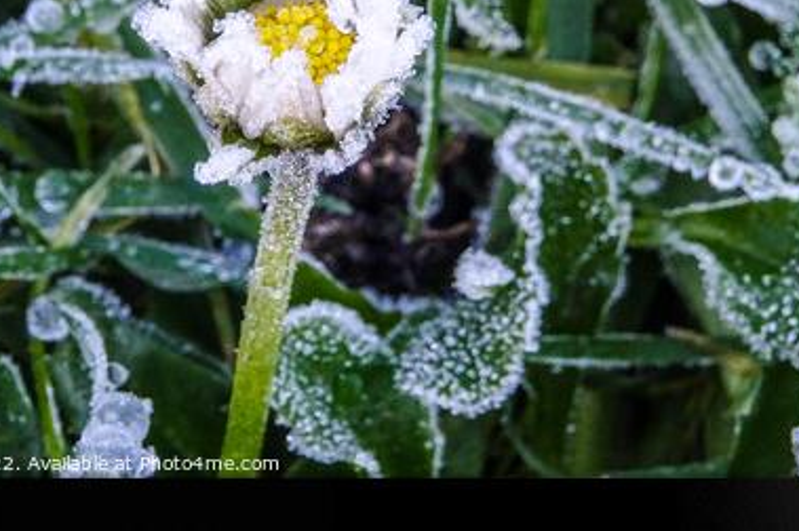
At what distance from the camera does the green flower stem at pixel (x=266, y=310) appear? 5.7 in.
Is the gap between the camera and point (x=654, y=100) smaller than 9 in? Answer yes or no. Yes.
the depth at point (x=776, y=260)? 6.3 in.
How far away from the viewer does point (x=43, y=180) sit? 6.4 in.
Depth estimate for point (x=471, y=89), please. 6.4 in.
